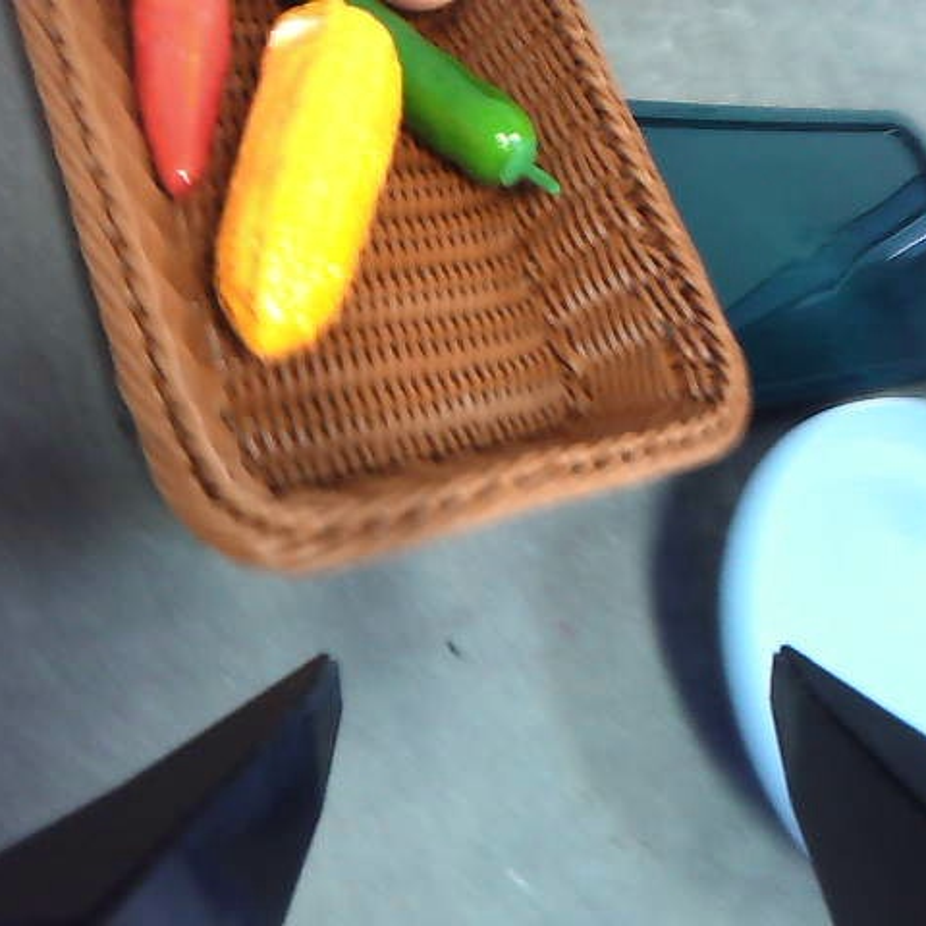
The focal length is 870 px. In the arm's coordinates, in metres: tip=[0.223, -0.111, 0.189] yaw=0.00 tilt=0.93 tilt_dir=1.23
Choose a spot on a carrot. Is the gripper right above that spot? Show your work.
Carrot: pixel (180, 80)
Going straight down, the gripper lands at: (331, 818)
Gap right in the image ~ -0.084 m
Gap up in the image ~ 0.218 m
Image right, in the arm's axes = (cos(yaw), sin(yaw)) = (cos(0.00), sin(0.00)) = (1.000, 0.000)
Image up, in the arm's axes = (-sin(yaw), cos(yaw)) = (0.000, 1.000)
Move = gap right * image right + gap up * image up = -0.084 * (1.000, 0.000) + 0.218 * (0.000, 1.000) = (-0.084, 0.218) m
Target = tip + move = (0.223, -0.111) + (-0.084, 0.218) = (0.139, 0.107) m
Length of the move = sqrt((-0.084)**2 + 0.218**2) = 0.234 m
Lined up (within 0.02 m)? 0.234 >= 0.02, so no
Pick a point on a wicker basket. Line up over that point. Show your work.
Wicker basket: pixel (450, 485)
Going straight down, the gripper lands at: (331, 818)
Gap right in the image ~ 0.011 m
Gap up in the image ~ 0.081 m
Image right, in the arm's axes = (cos(yaw), sin(yaw)) = (cos(0.00), sin(0.00)) = (1.000, 0.000)
Image up, in the arm's axes = (-sin(yaw), cos(yaw)) = (0.000, 1.000)
Move = gap right * image right + gap up * image up = 0.011 * (1.000, 0.000) + 0.081 * (0.000, 1.000) = (0.011, 0.081) m
Target = tip + move = (0.223, -0.111) + (0.011, 0.081) = (0.234, -0.030) m
Length of the move = sqrt(0.011**2 + 0.081**2) = 0.082 m
Lined up before the move (within 0.02 m)? 0.082 >= 0.02, so no
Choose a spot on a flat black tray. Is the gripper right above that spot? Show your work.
Flat black tray: pixel (815, 232)
Going straight down, the gripper lands at: (331, 818)
Gap right in the image ~ 0.215 m
Gap up in the image ~ 0.294 m
Image right, in the arm's axes = (cos(yaw), sin(yaw)) = (cos(0.00), sin(0.00)) = (1.000, 0.000)
Image up, in the arm's axes = (-sin(yaw), cos(yaw)) = (0.000, 1.000)
Move = gap right * image right + gap up * image up = 0.215 * (1.000, 0.000) + 0.294 * (0.000, 1.000) = (0.215, 0.294) m
Target = tip + move = (0.223, -0.111) + (0.215, 0.294) = (0.438, 0.183) m
Length of the move = sqrt(0.215**2 + 0.294**2) = 0.364 m
Lined up (within 0.02 m)? 0.364 >= 0.02, so no
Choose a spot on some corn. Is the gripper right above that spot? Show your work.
Corn: pixel (309, 174)
Going straight down, the gripper lands at: (331, 818)
Gap right in the image ~ -0.040 m
Gap up in the image ~ 0.177 m
Image right, in the arm's axes = (cos(yaw), sin(yaw)) = (cos(0.00), sin(0.00)) = (1.000, 0.000)
Image up, in the arm's axes = (-sin(yaw), cos(yaw)) = (0.000, 1.000)
Move = gap right * image right + gap up * image up = -0.040 * (1.000, 0.000) + 0.177 * (0.000, 1.000) = (-0.040, 0.177) m
Target = tip + move = (0.223, -0.111) + (-0.040, 0.177) = (0.183, 0.066) m
Length of the move = sqrt((-0.040)**2 + 0.177**2) = 0.181 m
Lined up (within 0.02 m)? 0.181 >= 0.02, so no
